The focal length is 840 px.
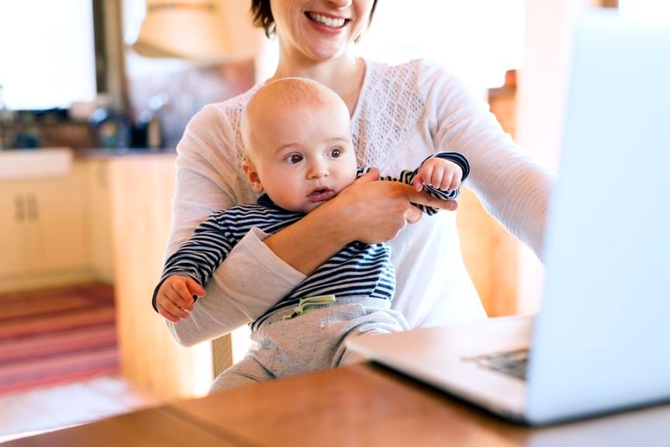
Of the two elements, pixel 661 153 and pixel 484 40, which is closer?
pixel 661 153

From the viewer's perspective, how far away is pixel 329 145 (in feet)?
4.30

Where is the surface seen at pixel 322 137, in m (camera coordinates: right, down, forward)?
(-0.02, -0.13, 1.30)

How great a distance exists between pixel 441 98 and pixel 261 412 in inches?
39.6

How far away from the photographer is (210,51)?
4359mm

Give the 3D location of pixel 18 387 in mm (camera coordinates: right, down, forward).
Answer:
(-1435, 743, 3789)

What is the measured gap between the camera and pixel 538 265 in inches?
133

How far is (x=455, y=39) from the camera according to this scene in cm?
385

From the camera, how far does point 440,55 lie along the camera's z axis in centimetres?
388

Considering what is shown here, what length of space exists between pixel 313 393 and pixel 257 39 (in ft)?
14.2

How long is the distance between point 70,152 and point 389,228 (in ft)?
17.5

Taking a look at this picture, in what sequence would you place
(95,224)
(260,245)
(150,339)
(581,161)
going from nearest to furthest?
1. (581,161)
2. (260,245)
3. (150,339)
4. (95,224)

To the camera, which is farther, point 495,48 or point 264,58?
point 264,58

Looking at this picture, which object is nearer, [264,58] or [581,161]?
[581,161]

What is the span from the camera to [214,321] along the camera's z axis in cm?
137

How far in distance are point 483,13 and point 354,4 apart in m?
2.37

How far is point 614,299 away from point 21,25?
6711 millimetres

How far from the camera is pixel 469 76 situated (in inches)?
149

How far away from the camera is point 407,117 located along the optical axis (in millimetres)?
1532

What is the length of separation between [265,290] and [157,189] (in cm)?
235

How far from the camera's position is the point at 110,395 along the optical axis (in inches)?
145

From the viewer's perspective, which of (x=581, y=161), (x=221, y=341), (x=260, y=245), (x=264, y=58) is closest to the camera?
(x=581, y=161)

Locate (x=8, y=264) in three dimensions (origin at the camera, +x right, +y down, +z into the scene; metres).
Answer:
(-2.31, 0.29, 5.90)
